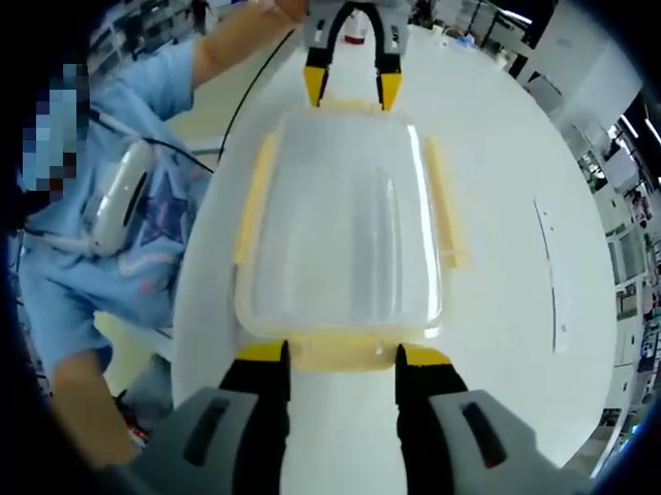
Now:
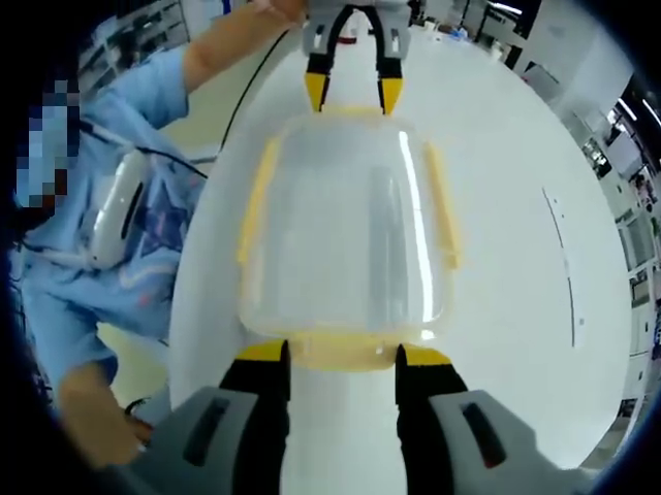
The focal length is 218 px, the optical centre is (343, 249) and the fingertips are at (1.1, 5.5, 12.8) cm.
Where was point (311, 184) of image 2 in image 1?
[310, 178]
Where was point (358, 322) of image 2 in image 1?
[357, 321]
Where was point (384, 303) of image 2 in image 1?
[383, 303]
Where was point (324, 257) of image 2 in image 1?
[322, 254]
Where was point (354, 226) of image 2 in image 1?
[350, 225]
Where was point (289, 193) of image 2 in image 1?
[290, 191]
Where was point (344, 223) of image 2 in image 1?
[341, 222]
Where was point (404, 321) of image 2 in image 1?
[403, 321]
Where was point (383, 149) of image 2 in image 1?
[382, 145]
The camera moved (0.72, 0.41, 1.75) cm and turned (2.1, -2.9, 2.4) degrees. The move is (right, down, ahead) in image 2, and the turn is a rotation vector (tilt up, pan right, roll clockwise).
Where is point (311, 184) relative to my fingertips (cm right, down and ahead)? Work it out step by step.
Match in image 1: (310, 178)
Lens distortion: small
With the camera's turn undone = (310, 178) rotated by (-2.1, 2.9, -2.4) degrees = (319, 188)
Shift in x = 319 - 311 = 8 px, too small to triangulate
Estimated depth ≈ 22.0 cm
Right of the camera ≈ -3.3 cm
Down from the camera ≈ -6.9 cm
From the fingertips = (right, down, depth) - fingertips = (-3.3, -6.9, 22.0) - (1.1, 5.5, 12.8) = (-4.4, -12.4, 9.2) cm
Between the fingers? no
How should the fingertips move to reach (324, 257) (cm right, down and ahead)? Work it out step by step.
Match in image 1: (322, 254)
Lens distortion: small
With the camera's turn undone = (322, 254) rotated by (-2.1, 2.9, -2.4) degrees = (333, 263)
Shift in x = 333 - 324 = 9 px, too small to triangulate
Estimated depth ≈ 20.0 cm
Right of the camera = (x - centre x) · depth / focal length = (324 - 343) · 20.0 / 218 = -1.7 cm
Down from the camera = (y - centre y) · depth / focal length = (257 - 249) · 20.0 / 218 = 0.7 cm
From the fingertips = (right, down, depth) - fingertips = (-1.7, 0.7, 20.0) - (1.1, 5.5, 12.8) = (-2.8, -4.8, 7.2) cm
Between the fingers? no
